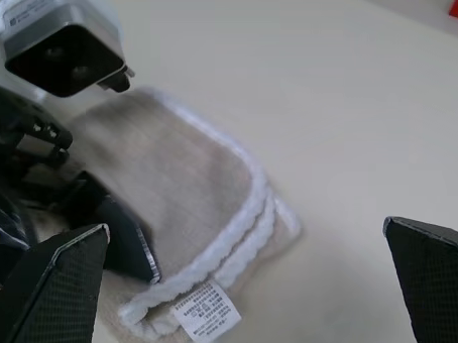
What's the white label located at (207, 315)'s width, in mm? around 29 millimetres
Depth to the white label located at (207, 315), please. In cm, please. around 21.3 centimetres
